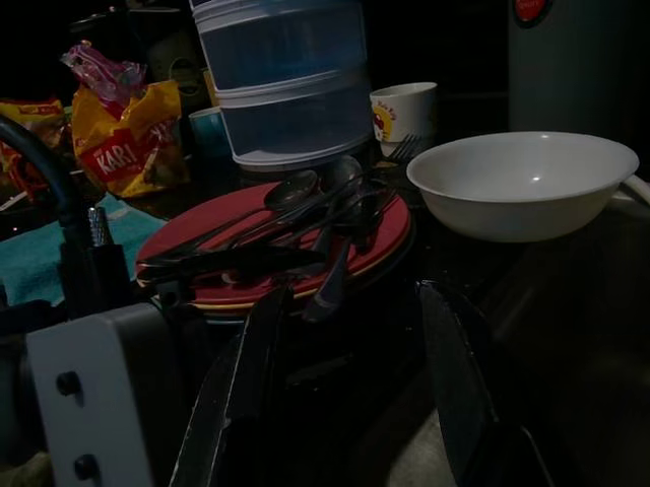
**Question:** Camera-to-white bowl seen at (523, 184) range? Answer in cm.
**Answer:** 35.7 cm, roughly.

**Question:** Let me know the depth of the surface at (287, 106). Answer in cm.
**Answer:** Estimated at 54.3 cm.

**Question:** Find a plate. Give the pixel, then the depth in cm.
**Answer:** (218, 290), 25.5 cm

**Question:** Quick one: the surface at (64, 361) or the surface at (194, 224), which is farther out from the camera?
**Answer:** the surface at (194, 224)

